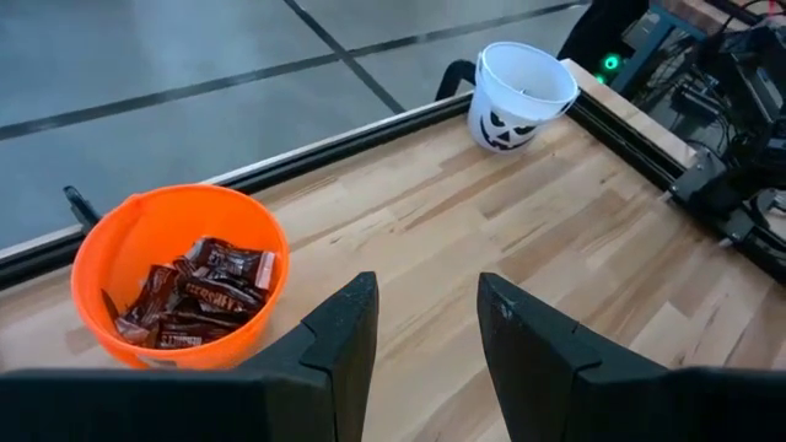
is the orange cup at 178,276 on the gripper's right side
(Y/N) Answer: N
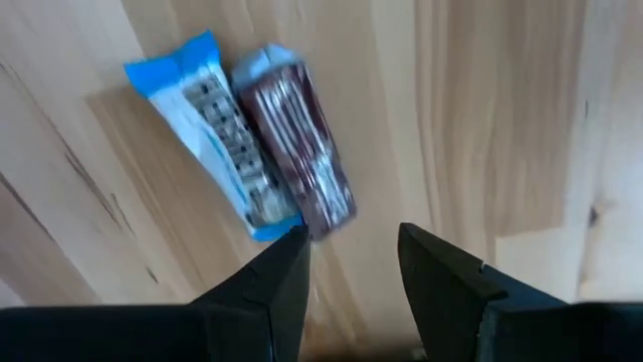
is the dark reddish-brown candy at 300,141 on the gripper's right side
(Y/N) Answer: N
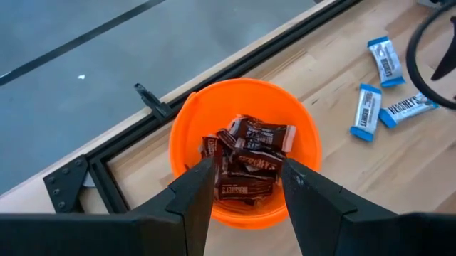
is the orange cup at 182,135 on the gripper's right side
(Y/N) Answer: N
